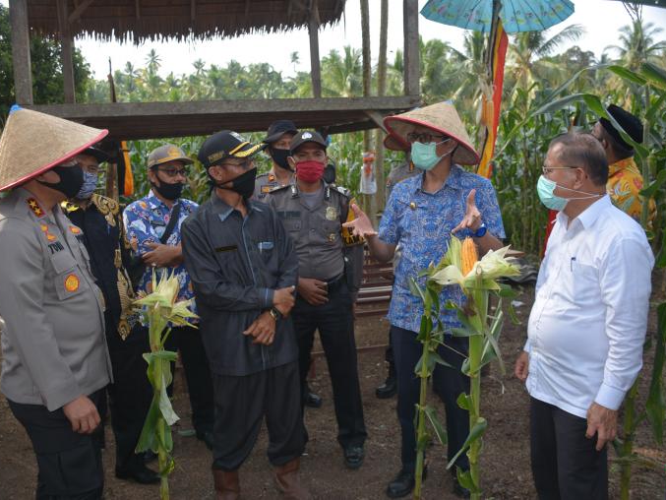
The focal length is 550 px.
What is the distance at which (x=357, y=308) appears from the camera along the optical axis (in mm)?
6257

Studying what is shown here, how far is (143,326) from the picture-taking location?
11.3 ft

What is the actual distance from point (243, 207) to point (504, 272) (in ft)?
5.03

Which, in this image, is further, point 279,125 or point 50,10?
point 50,10

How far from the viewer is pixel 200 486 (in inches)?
139

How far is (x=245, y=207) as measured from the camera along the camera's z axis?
3.15 m

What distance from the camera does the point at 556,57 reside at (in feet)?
136

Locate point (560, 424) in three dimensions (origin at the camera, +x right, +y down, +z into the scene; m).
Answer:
(0.95, 0.73, 2.33)

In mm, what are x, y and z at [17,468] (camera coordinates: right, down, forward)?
(-2168, 1496, 3780)

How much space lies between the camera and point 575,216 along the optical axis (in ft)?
7.76

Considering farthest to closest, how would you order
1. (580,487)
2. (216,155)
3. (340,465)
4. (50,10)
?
(50,10) → (340,465) → (216,155) → (580,487)

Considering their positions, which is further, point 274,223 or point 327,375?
point 327,375

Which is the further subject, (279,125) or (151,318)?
(279,125)

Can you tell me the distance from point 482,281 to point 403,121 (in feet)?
4.48

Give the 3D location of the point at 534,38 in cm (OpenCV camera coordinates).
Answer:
(1322, -1384, 3644)

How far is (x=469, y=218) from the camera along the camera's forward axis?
2.88 meters

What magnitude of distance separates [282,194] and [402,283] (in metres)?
1.11

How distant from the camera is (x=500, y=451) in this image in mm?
3802

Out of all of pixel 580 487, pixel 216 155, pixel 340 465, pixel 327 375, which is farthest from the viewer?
pixel 327 375

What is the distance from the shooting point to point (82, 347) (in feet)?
7.83

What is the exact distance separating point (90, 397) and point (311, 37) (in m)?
5.81

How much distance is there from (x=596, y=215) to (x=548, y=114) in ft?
18.6

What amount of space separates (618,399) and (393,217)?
5.19ft
